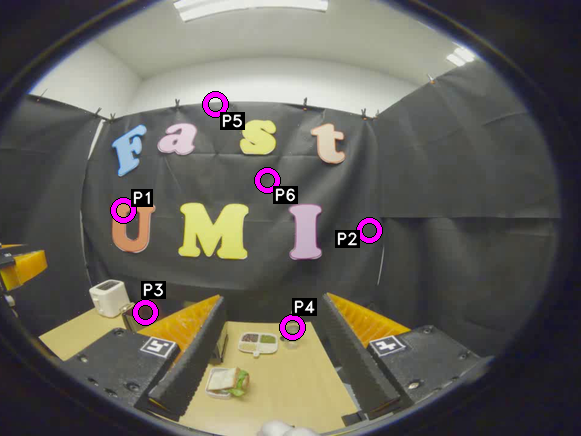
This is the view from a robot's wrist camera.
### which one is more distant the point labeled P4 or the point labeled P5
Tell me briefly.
Probably the point labeled P5.

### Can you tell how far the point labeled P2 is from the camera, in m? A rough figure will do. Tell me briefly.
Close to 0.98m.

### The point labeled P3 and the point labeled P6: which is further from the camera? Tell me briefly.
The point labeled P6 lies farther out.

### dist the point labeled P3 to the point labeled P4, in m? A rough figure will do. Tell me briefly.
0.55m or so.

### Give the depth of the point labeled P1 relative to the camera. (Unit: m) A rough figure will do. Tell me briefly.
Roughly 0.76m from the viewpoint.

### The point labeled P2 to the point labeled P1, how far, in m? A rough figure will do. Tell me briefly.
It's about 1.35m.

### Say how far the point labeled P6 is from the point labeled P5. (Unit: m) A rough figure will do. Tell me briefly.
Close to 0.65m.

